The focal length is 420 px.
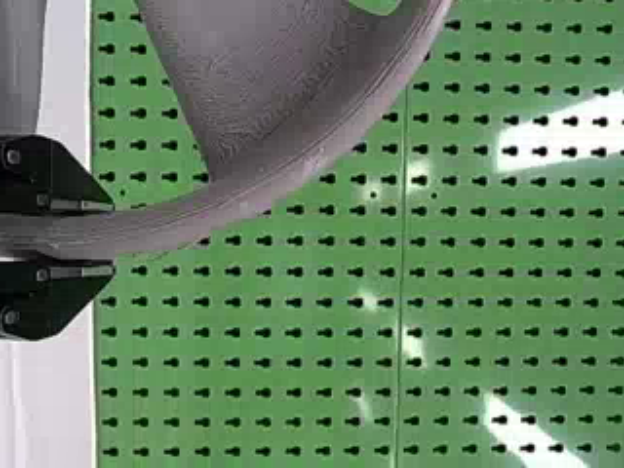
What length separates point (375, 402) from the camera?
2.257ft

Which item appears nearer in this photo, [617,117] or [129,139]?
[129,139]

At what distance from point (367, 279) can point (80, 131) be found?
49.7 centimetres

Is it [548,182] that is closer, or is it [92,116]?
[92,116]

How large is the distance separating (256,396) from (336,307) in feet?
0.633

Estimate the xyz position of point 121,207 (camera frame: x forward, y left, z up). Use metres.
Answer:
(0.640, 0.299, 0.041)

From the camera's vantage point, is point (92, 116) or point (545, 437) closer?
point (92, 116)

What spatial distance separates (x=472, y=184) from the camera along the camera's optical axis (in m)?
0.698

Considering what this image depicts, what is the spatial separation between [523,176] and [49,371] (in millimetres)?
789

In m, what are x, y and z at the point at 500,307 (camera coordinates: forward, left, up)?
(0.708, -0.305, -0.120)

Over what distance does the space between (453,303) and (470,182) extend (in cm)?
19.8

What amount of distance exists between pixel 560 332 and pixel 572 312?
1.47 inches

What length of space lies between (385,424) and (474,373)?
0.553ft

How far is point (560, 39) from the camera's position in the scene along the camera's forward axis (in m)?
0.704

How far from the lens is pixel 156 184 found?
2.118ft

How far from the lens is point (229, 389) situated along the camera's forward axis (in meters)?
0.664

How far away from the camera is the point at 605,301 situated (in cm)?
72.7

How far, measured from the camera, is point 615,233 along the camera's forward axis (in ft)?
2.380

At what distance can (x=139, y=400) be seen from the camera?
2.126 ft

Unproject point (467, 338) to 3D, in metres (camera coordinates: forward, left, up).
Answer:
(0.703, -0.251, -0.170)

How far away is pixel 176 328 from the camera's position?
26.01 inches
